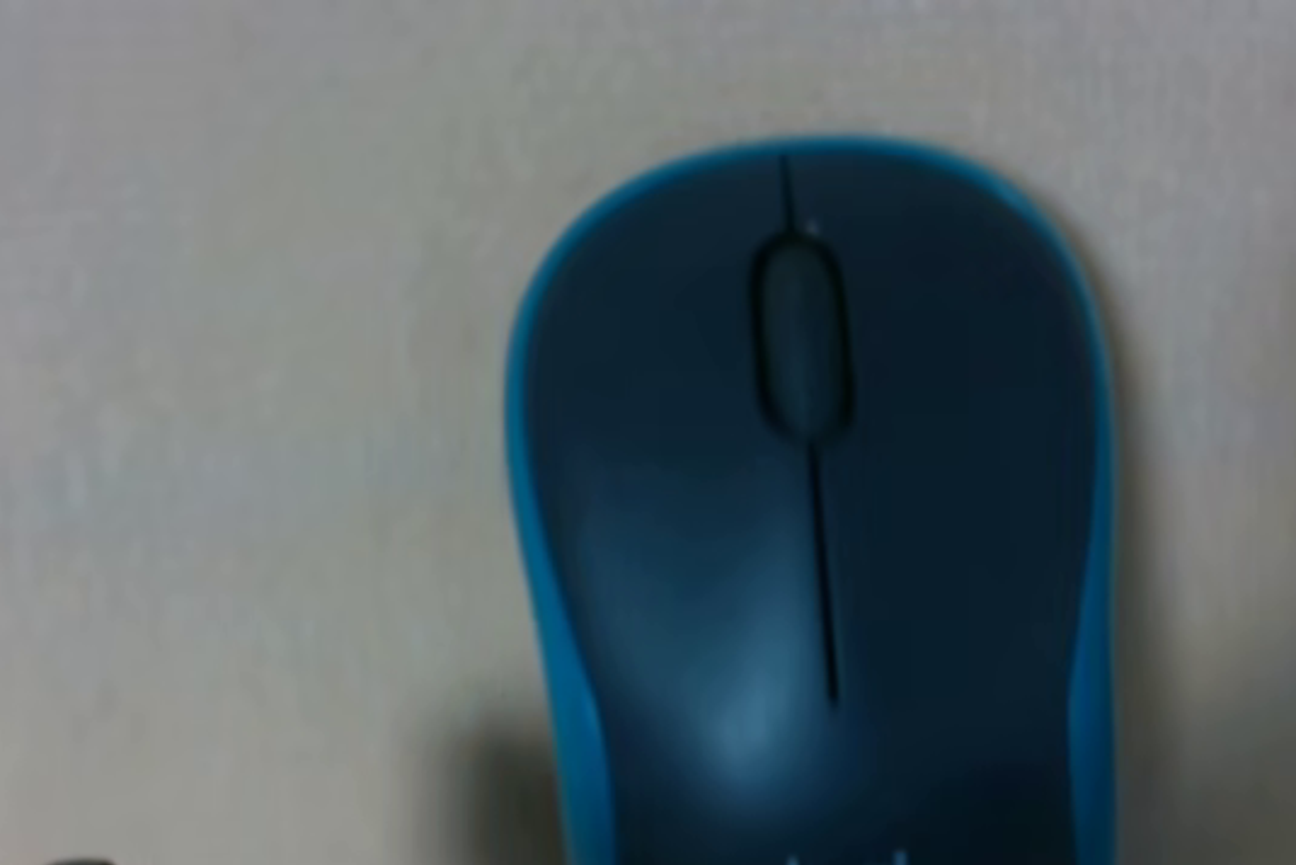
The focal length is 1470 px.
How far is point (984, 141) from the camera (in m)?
0.16
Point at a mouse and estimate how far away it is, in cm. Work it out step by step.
Pixel: (812, 459)
Endpoints: (535, 613), (1111, 609)
Span in the image = √((1111 - 535)² + (613 - 609)²) = 576 px
Real span ≈ 5.4 cm
Distance = focal length × real span / span in the image = 1470 × 5.4 / 576 = 13.8 cm
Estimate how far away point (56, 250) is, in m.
0.17
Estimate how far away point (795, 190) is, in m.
0.14
